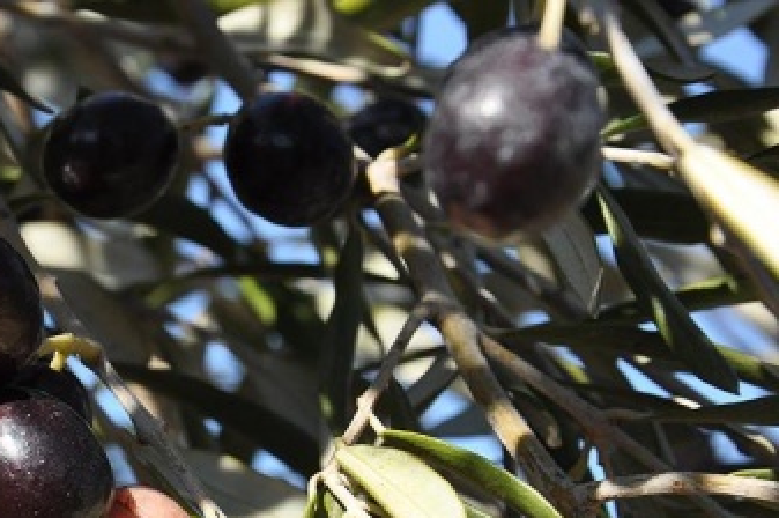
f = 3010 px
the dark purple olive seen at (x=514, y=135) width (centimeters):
2
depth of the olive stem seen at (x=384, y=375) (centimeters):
41
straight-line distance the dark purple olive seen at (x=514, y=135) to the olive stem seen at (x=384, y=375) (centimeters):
9
